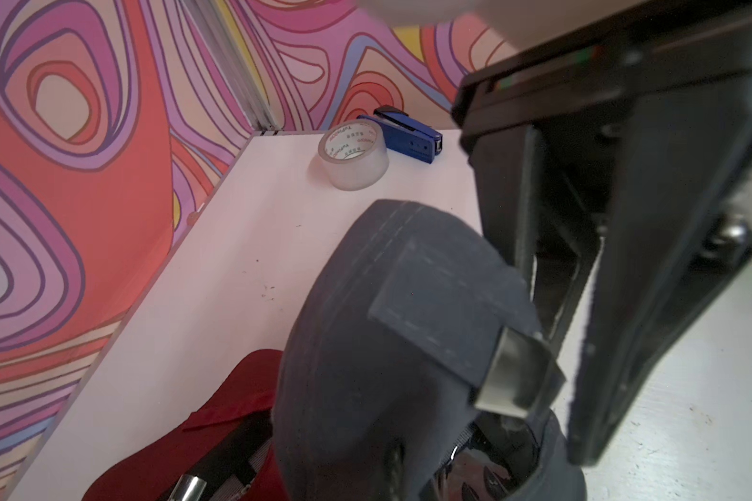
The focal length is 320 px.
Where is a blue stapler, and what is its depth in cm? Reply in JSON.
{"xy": [412, 137], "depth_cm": 47.6}
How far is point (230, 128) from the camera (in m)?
0.606
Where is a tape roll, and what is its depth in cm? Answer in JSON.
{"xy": [351, 145], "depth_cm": 48.8}
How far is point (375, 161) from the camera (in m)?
0.459
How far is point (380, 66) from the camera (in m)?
0.537
